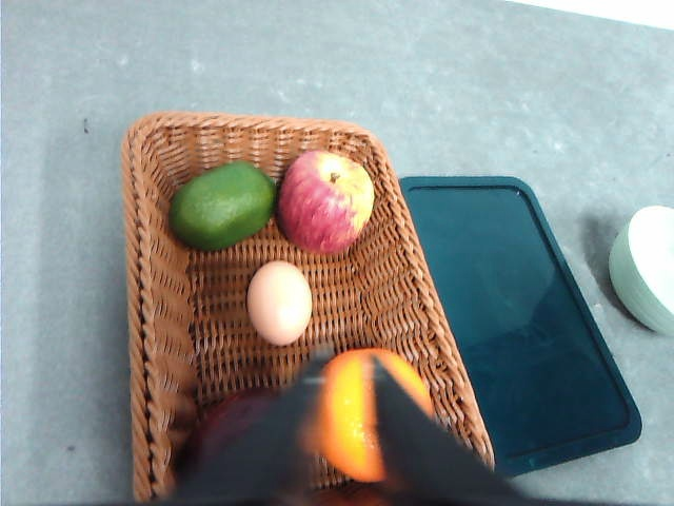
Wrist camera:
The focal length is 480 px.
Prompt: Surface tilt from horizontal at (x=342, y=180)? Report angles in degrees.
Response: approx. 9°

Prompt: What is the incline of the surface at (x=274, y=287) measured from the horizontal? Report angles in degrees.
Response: approx. 14°

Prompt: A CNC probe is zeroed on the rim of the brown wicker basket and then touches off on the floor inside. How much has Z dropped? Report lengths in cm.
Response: approx. 5.6 centimeters

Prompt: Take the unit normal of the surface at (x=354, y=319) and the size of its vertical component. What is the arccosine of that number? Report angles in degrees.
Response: approx. 4°

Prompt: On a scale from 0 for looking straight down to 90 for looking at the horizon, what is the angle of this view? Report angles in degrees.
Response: approx. 35°

